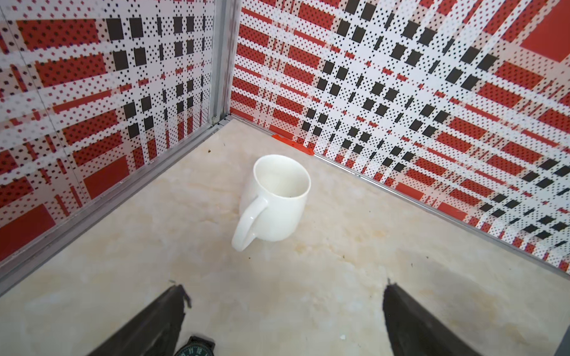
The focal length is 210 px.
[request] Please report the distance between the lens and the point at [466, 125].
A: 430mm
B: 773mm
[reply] A
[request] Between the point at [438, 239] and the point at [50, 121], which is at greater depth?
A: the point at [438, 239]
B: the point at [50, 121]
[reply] A
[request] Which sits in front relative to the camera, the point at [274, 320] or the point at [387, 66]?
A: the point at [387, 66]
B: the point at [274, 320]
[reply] B
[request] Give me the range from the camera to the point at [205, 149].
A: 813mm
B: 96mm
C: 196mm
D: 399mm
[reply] D
